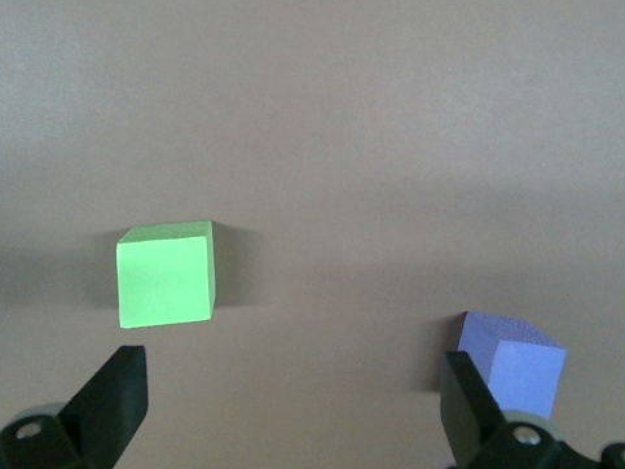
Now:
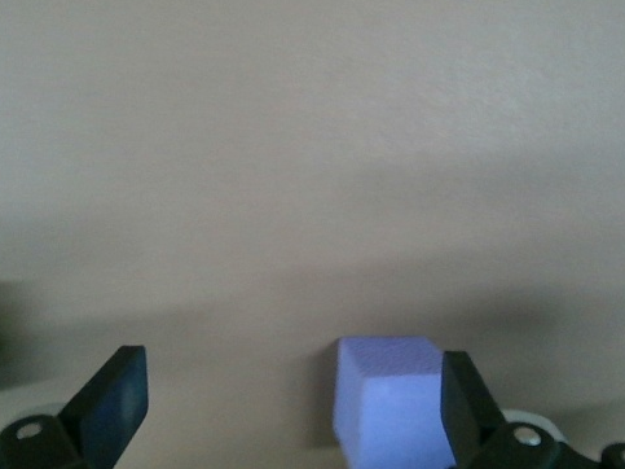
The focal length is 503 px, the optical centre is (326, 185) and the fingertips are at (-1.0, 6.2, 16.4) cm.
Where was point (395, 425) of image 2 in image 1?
[514, 376]
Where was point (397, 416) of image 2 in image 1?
[516, 370]
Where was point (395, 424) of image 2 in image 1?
[514, 375]
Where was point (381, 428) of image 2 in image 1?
[504, 377]
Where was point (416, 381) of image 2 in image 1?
[533, 348]
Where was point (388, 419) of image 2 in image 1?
[510, 371]
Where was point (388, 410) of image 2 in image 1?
[511, 365]
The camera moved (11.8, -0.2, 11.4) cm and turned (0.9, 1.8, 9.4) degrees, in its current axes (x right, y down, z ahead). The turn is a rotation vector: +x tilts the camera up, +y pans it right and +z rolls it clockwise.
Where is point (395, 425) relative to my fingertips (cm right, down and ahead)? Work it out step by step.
In image 1: (514, 376)
Lens distortion: small
Corrected for the turn = (514, 376) rotated by (-0.9, -1.8, -9.4) degrees = (526, 351)
Disparity in x = 526 − 395 = 131 px
Pixels from centre = 526 − 326 = 200 px
Depth = (focal length × move right − pixels from centre × move ahead) ÷ disparity = (503 × 11.8 − 200 × 11.4) ÷ 131 = (5935.4 − 2280) ÷ 131 = 3655.4 ÷ 131 = 27.9 cm
Right of the camera = (x − centre x) × depth ÷ focal length = (395 − 326) × 27.9 ÷ 503 = 3.8 cm
Down from the camera = (y − centre y) × depth ÷ focal length = (425 − 185) × 27.9 ÷ 503 = 13.3 cm
Offset = (right, down, depth) − fingertips = (3.8, 13.3, 27.9) − (-1.0, 6.2, 16.4) = (4.8, 7.1, 11.5) cm
Between the fingers? no
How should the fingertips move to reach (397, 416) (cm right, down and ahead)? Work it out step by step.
In image 1: (516, 370)
Lens distortion: small
Corrected for the turn = (516, 370) rotated by (-0.9, -1.8, -9.4) degrees = (527, 345)
Disparity in x = 527 − 397 = 130 px
Pixels from centre = 527 − 326 = 201 px
Depth = (focal length × move right − pixels from centre × move ahead) ÷ disparity = (503 × 11.8 − 201 × 11.4) ÷ 130 = (5935.4 − 2291.4) ÷ 130 = 3644 ÷ 130 = 28.0 cm
Right of the camera = (x − centre x) × depth ÷ focal length = (397 − 326) × 28.0 ÷ 503 = 4.0 cm
Down from the camera = (y − centre y) × depth ÷ focal length = (416 − 185) × 28.0 ÷ 503 = 12.9 cm
Offset = (right, down, depth) − fingertips = (4.0, 12.9, 28.0) − (-1.0, 6.2, 16.4) = (5.0, 6.7, 11.6) cm
Between the fingers? no
